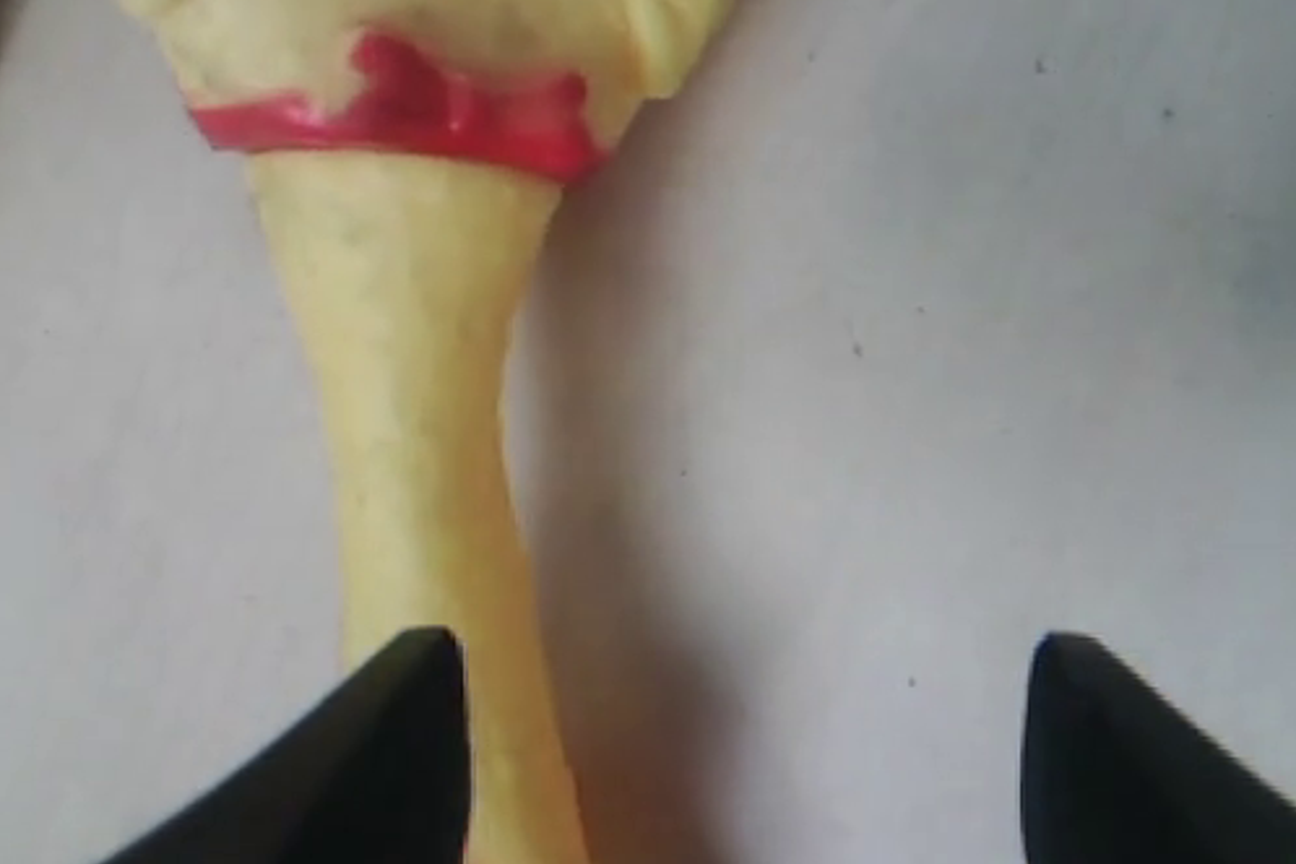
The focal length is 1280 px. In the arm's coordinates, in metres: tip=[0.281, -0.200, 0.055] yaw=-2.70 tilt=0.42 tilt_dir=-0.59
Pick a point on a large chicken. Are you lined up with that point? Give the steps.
Large chicken: pixel (417, 9)
Going straight down, the gripper lands at: (850, 598)
Gap right in the picture ≈ -0.042 m
Gap up in the picture ≈ 0.073 m
Picture right, in the arm's axes = (cos(yaw), sin(yaw)) = (cos(-2.70), sin(-2.70)) = (-0.904, -0.427)
Picture up, in the arm's axes = (-sin(yaw), cos(yaw)) = (0.427, -0.904)
Move = gap right × picture right + gap up × picture up = -0.042 × (-0.904, -0.427) + 0.073 × (0.427, -0.904) = (0.069, -0.048) m
Target = tip + move = (0.281, -0.200) + (0.069, -0.048) = (0.350, -0.248) m
Length of the move = √(0.069² + (-0.048)²) = 0.084 m
Lined up (within 0.02 m)? 0.084 ≥ 0.02, so no
